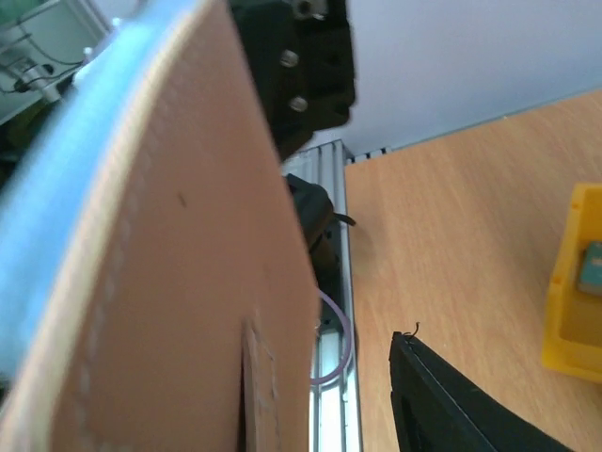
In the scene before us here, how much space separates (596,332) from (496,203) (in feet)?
0.635

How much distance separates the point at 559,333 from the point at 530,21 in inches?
19.69

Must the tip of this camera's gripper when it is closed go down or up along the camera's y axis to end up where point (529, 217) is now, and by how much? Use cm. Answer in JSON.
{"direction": "up", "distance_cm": 4.0}

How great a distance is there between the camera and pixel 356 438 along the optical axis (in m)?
0.362

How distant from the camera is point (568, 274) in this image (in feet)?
1.049

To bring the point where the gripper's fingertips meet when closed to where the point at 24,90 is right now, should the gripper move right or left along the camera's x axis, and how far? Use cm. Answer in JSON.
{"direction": "left", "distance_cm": 53.2}

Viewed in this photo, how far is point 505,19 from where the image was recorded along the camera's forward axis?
0.567 meters

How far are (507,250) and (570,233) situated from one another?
0.104 m

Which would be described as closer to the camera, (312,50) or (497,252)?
(312,50)

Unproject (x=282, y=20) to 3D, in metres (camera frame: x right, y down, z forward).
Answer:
(-0.006, -0.079, 0.144)

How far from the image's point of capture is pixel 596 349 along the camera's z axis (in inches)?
11.55

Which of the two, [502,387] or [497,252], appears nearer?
[502,387]

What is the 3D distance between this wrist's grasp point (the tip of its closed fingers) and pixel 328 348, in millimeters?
364

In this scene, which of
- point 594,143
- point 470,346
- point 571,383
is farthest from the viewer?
point 594,143

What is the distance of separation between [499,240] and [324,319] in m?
0.233

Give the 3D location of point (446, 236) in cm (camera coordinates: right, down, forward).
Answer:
(19.3, 1.8, 48.1)

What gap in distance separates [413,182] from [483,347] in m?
0.279

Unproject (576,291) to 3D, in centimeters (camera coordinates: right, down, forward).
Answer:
(28.1, 6.9, 37.0)

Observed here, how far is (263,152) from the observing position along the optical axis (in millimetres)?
121

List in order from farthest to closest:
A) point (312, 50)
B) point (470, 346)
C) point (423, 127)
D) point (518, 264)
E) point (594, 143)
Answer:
point (423, 127)
point (594, 143)
point (518, 264)
point (470, 346)
point (312, 50)

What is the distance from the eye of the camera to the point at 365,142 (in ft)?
2.410

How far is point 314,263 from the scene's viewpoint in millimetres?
473

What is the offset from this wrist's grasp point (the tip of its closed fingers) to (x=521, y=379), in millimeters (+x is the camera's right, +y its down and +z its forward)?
(206, 111, 244)

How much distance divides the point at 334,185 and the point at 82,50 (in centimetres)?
56.7

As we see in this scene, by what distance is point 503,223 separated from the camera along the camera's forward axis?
0.460m

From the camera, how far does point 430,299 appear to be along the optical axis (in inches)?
16.94
